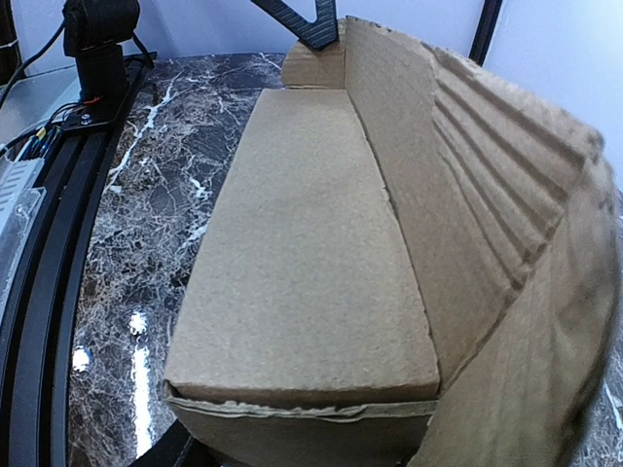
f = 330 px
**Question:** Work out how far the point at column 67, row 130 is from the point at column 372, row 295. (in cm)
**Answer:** The real-world distance between the point at column 67, row 130 and the point at column 372, row 295 is approximately 37.5 cm.

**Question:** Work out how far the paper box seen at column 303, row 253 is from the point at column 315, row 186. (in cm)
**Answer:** The real-world distance between the paper box seen at column 303, row 253 and the point at column 315, row 186 is approximately 2.8 cm.

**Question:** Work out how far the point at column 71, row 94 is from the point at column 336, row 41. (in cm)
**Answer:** The real-world distance between the point at column 71, row 94 and the point at column 336, row 41 is approximately 41.0 cm.

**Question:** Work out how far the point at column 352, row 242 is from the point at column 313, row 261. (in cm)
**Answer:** The real-world distance between the point at column 352, row 242 and the point at column 313, row 261 is approximately 1.1 cm.

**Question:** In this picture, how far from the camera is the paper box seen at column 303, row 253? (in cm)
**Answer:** In camera coordinates, the paper box seen at column 303, row 253 has a depth of 7.2 cm.

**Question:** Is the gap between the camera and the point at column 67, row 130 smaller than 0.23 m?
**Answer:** no

